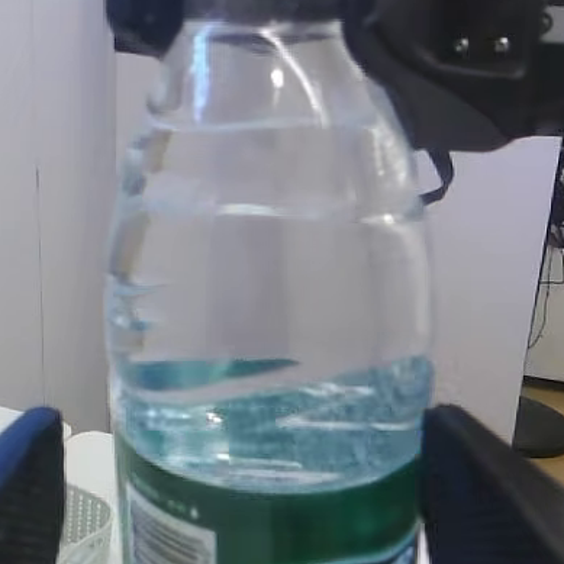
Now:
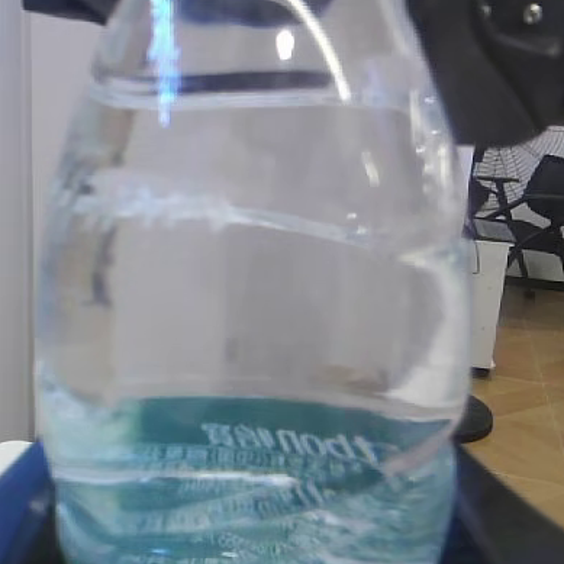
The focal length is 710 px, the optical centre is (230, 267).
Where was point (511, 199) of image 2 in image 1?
out of view
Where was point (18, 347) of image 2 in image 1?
[97, 343]
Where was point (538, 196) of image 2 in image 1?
out of view
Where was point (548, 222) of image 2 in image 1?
out of view
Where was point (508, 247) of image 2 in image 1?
out of view
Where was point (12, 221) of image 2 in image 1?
[94, 222]
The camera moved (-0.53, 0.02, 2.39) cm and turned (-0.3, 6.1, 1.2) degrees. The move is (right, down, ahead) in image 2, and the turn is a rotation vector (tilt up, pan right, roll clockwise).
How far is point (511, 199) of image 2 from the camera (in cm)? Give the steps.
Match in image 1: out of view, so can't triangulate
Estimated depth ~ 326.2 cm
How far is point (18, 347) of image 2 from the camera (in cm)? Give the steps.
Match in image 1: (97, 343)
Lens distortion: small
With the camera's turn undone = (97, 343) rotated by (0.3, -6.1, -1.2) degrees = (19, 345)
Disparity in y = 345 - 347 = -2 px, too small to triangulate
Estimated depth ~ 202.2 cm
